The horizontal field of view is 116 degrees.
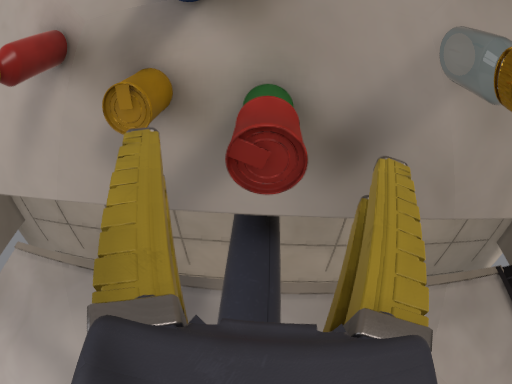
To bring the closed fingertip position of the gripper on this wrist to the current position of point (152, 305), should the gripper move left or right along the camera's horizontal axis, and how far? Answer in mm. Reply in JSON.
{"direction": "left", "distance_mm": 32}

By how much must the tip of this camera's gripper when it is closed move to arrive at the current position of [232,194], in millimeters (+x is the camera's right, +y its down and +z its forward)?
(-35, 16, 164)

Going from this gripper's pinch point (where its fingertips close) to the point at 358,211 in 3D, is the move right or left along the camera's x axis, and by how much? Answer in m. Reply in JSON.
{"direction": "right", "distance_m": 0.055}

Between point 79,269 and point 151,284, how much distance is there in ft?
4.527

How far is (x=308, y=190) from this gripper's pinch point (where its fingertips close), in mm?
164

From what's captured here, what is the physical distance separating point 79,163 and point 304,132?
0.298 meters

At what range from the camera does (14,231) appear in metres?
1.518

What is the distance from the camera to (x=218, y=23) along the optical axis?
0.615ft

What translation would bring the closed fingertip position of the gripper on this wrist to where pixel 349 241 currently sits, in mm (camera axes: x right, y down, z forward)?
(45, 40, -14)

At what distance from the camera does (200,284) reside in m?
1.038

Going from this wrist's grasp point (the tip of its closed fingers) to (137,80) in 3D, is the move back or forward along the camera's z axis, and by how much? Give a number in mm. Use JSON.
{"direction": "forward", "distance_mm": 37}

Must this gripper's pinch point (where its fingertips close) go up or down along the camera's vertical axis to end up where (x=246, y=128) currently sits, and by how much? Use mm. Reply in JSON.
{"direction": "up", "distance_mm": 22}

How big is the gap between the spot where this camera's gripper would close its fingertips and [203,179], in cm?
16.7

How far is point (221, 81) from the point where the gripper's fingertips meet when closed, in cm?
12.6

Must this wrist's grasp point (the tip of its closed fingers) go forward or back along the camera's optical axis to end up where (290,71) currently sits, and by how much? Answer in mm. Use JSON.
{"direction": "forward", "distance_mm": 68}

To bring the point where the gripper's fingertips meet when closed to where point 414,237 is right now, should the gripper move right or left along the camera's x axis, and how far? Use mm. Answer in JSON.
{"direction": "right", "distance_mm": 54}

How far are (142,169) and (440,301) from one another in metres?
1.374

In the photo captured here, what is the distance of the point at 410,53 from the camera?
0.187 m

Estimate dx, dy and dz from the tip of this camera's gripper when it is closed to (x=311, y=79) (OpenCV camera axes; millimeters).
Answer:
(45, -93, 71)

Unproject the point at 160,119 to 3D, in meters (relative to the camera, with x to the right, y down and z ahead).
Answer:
(-0.102, -0.077, 0.250)
